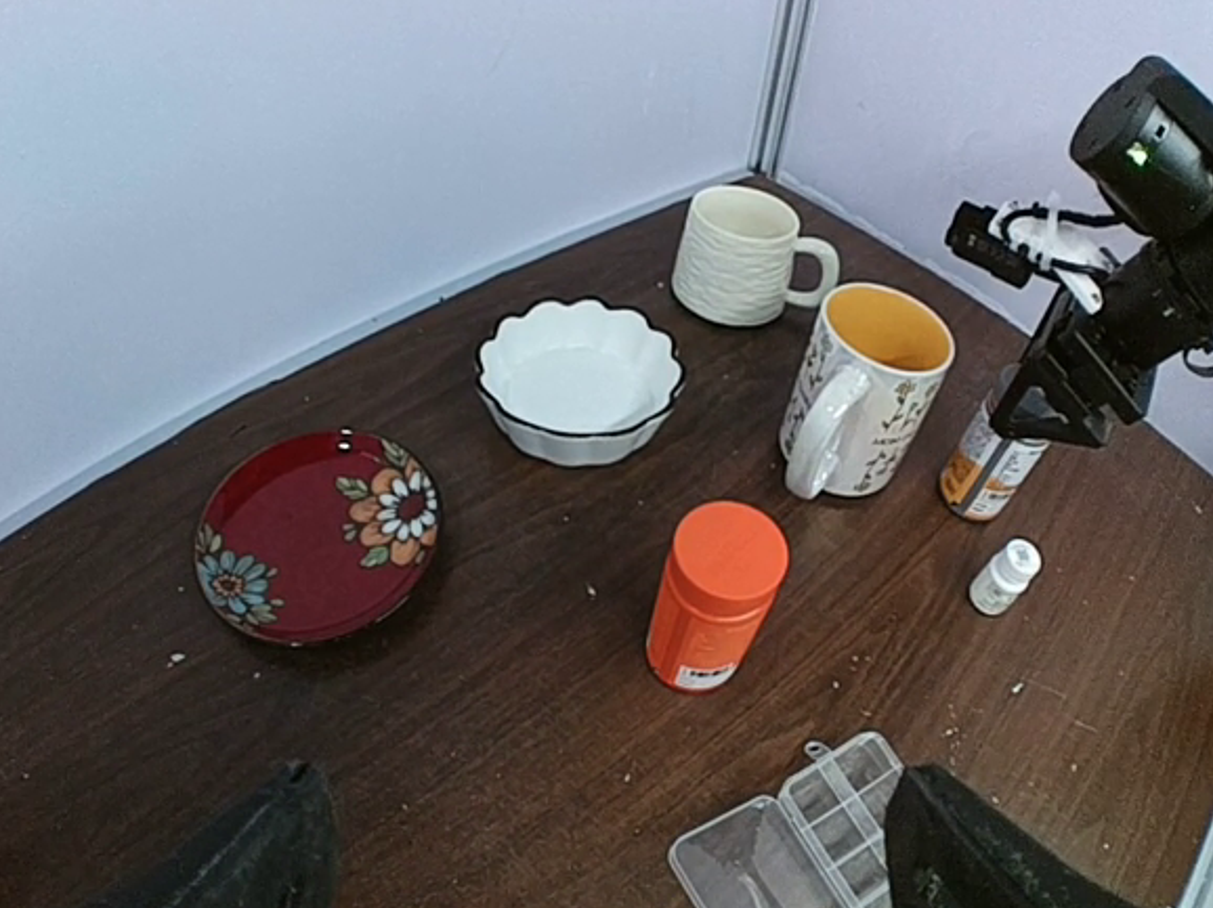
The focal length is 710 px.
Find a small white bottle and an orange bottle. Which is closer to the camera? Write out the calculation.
Small white bottle: pixel (1014, 565), depth ~ 37.4 cm
Orange bottle: pixel (725, 569), depth ~ 29.5 cm
Depths: 29.5 < 37.4
Closer: orange bottle
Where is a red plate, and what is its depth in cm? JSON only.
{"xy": [320, 533], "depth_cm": 40.8}
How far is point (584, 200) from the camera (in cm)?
66.6
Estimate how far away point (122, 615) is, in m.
0.362
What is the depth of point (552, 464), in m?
0.466
